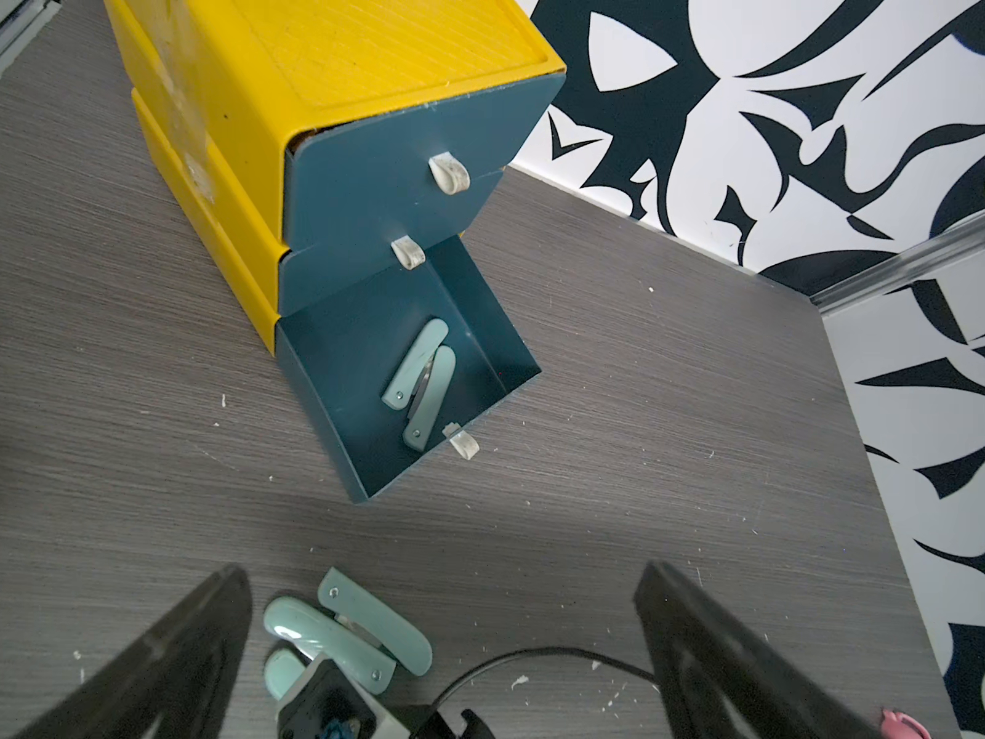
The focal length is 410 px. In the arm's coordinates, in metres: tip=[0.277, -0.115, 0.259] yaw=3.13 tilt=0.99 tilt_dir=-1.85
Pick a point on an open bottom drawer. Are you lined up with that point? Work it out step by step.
Open bottom drawer: pixel (502, 346)
Where the gripper would land if lowered vertically: (310, 582)
Gap right in the image: about 0.149 m
Gap up in the image: about 0.190 m
Image right, in the arm's axes = (cos(yaw), sin(yaw)) = (cos(3.13), sin(3.13)) = (-1.000, 0.012)
Image up, in the arm's axes = (-sin(yaw), cos(yaw)) = (-0.012, -1.000)
Move = gap right * image right + gap up * image up = 0.149 * (-1.000, 0.012) + 0.190 * (-0.012, -1.000) = (-0.151, -0.188) m
Goal = tip + move = (0.277, -0.115) + (-0.151, -0.188) = (0.126, -0.303) m
Length of the move = sqrt((-0.151)^2 + (-0.188)^2) = 0.241 m
Lined up (within 0.02 m)? 0.241 >= 0.02, so no
